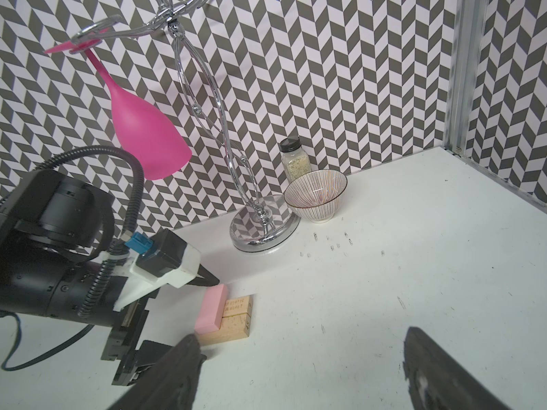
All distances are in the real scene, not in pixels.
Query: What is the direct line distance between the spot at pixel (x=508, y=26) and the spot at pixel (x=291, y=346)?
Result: Around 56.2 cm.
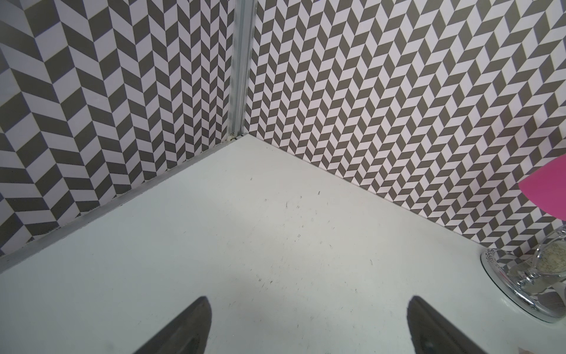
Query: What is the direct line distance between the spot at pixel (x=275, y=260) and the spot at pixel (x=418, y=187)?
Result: Around 41.5 cm.
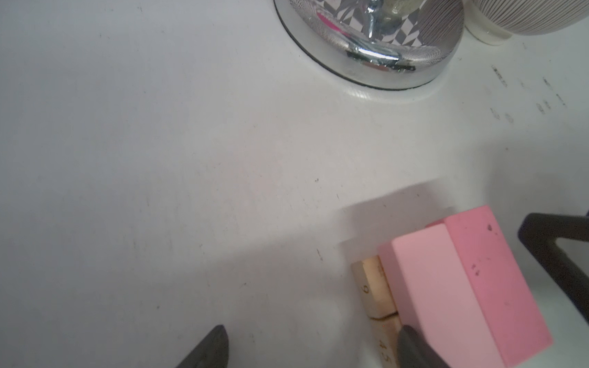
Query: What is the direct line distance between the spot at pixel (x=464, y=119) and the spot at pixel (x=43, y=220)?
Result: Around 25.2 cm.
